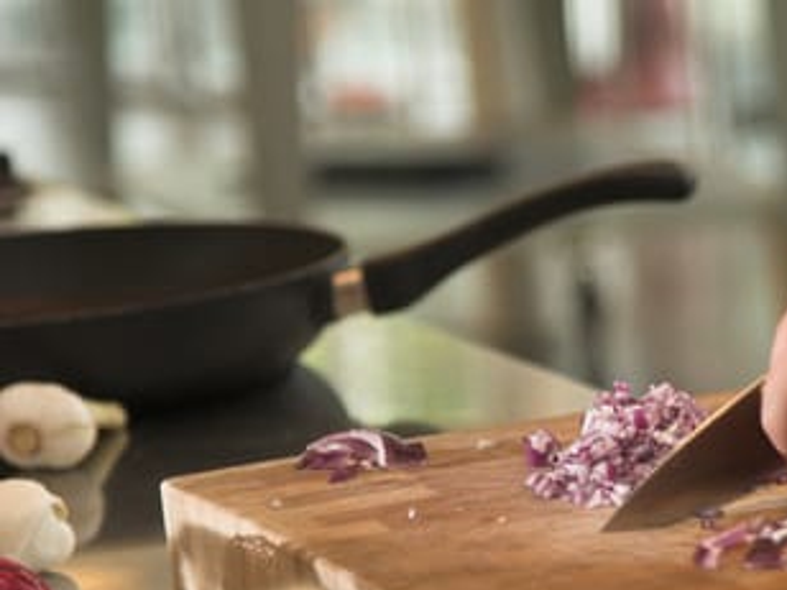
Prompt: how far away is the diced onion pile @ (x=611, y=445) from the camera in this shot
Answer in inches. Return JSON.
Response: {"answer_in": 61.6}

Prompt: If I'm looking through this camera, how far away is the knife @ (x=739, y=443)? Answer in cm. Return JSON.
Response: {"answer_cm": 153.7}

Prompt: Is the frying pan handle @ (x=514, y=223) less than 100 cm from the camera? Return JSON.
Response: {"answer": false}

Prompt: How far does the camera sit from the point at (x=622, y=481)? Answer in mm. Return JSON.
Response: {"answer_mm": 1543}

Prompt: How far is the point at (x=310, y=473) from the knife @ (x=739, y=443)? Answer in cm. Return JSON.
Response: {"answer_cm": 18.4}

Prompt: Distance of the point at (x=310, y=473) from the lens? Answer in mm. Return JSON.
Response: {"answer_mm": 1612}

